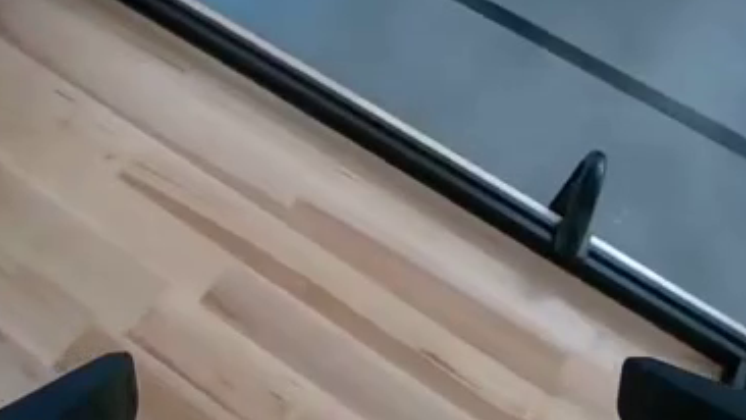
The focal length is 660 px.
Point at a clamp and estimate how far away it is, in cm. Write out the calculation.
Pixel: (579, 204)
Endpoints: (561, 258), (585, 155)
Apparent size = √((585 - 561)² + (258 - 155)²) = 106 px
Physical size ≈ 8.4 cm
Depth = focal length × physical size / apparent size = 660 × 8.4 / 106 = 52.3 cm
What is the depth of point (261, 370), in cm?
43.4
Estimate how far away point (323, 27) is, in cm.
182.8
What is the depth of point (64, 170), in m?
0.489
